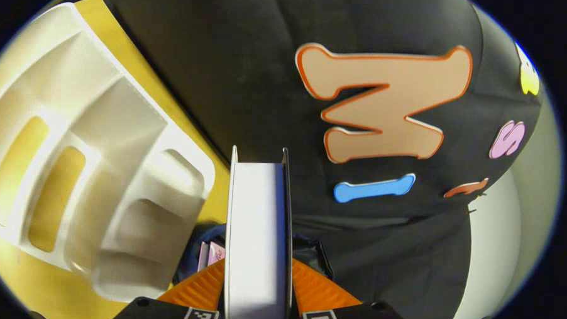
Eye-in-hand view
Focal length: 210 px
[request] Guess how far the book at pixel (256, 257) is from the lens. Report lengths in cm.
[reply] 9.7 centimeters
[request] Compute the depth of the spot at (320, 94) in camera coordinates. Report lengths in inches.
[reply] 12.3 inches
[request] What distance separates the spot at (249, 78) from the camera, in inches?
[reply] 11.9 inches
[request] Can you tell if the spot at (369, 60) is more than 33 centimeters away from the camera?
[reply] No
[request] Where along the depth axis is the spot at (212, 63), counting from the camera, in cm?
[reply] 28.3 centimeters
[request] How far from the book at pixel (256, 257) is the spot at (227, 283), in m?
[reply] 0.023 meters
